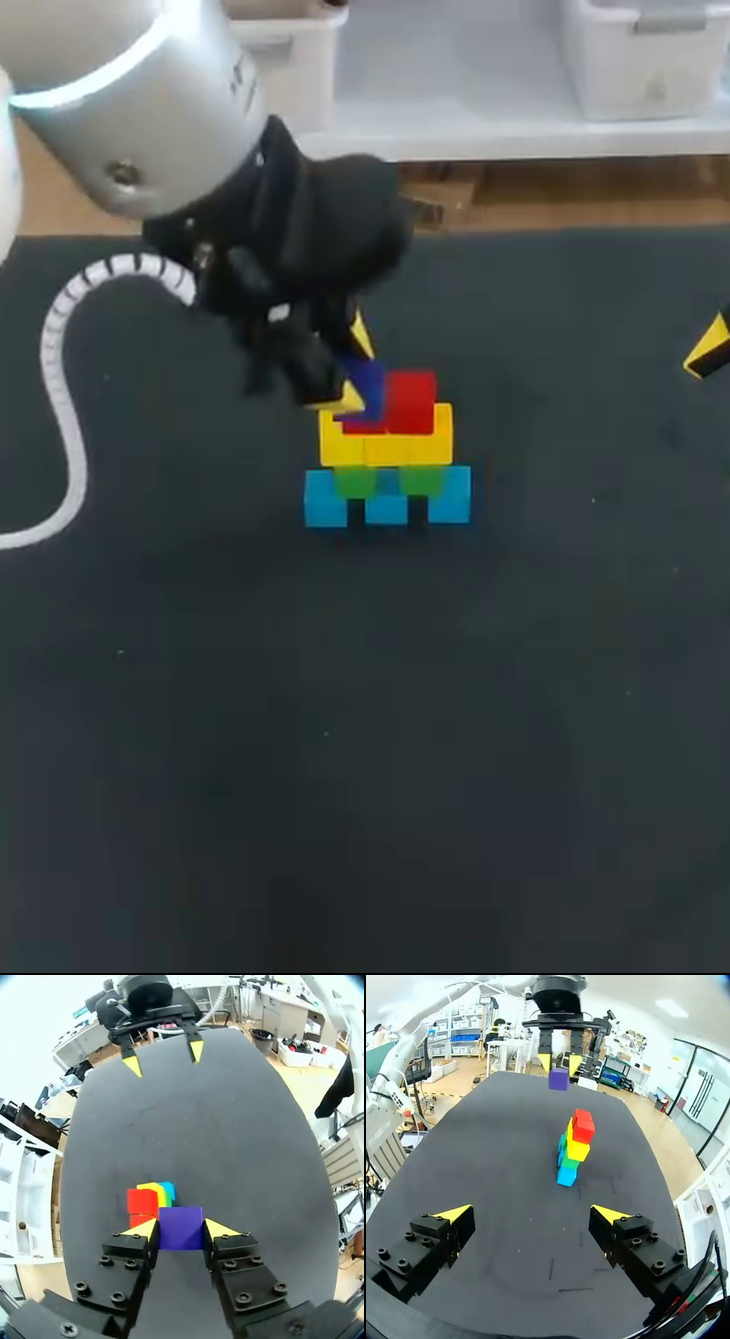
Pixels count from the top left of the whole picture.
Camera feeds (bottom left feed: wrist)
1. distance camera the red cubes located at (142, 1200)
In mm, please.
182 mm
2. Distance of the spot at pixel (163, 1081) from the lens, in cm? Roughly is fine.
42 cm
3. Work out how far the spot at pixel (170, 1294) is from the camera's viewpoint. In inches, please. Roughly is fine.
9 in
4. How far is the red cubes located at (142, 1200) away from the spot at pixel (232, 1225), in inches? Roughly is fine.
7 in
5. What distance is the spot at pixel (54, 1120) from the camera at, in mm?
1048 mm
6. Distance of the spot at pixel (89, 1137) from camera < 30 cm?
no
